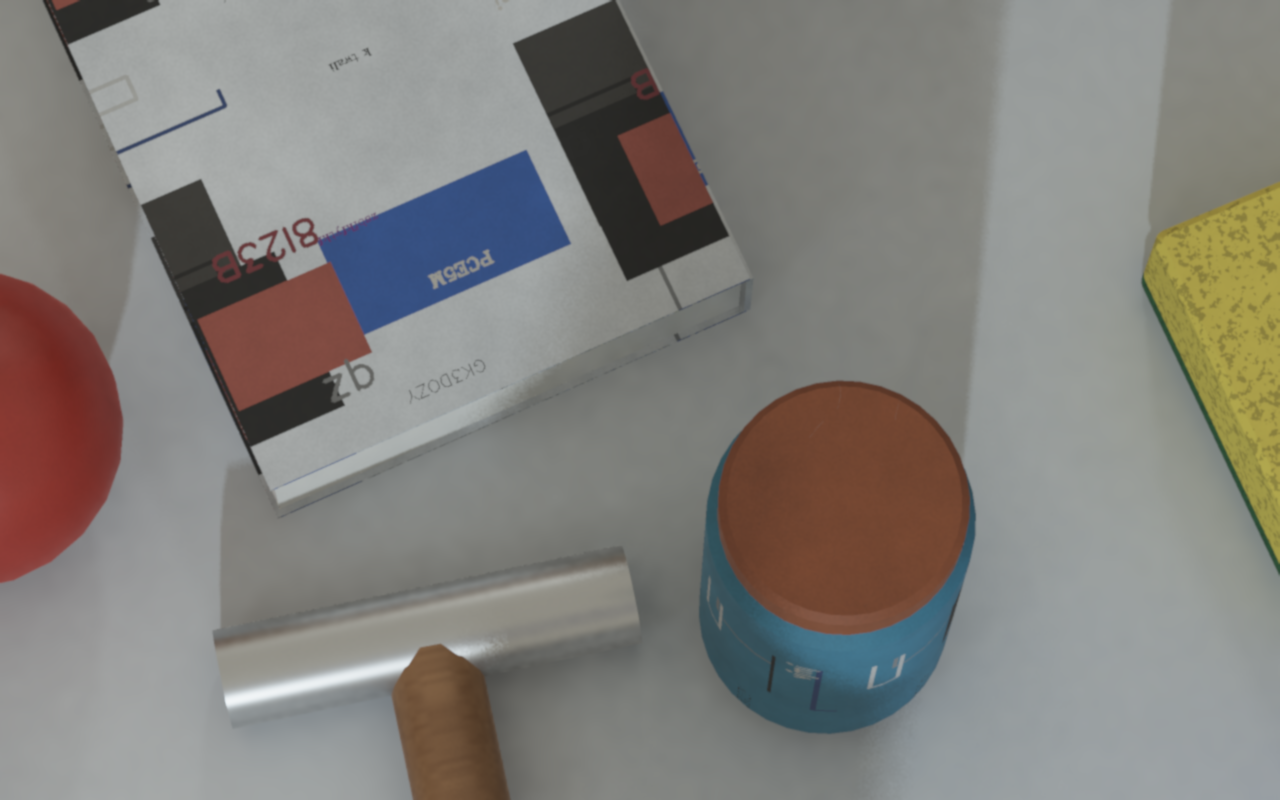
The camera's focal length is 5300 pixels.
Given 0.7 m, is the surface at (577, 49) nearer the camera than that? no
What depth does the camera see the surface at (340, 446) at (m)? approx. 1.4 m
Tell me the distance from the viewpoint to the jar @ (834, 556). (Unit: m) approx. 1.3 m
